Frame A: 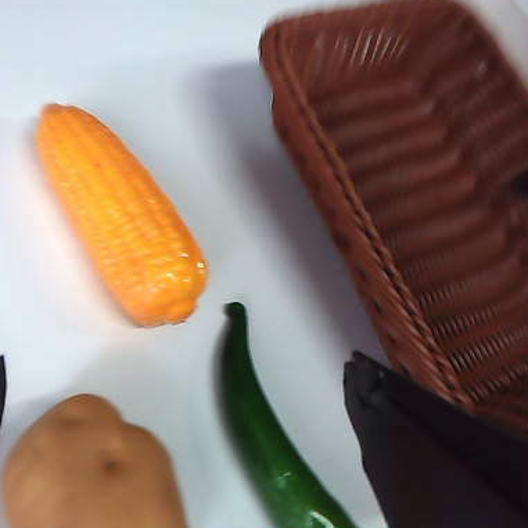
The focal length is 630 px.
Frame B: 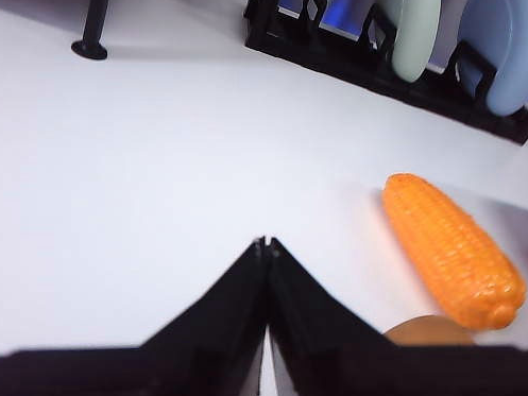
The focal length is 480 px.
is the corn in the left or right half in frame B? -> Right
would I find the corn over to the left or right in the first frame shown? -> Left
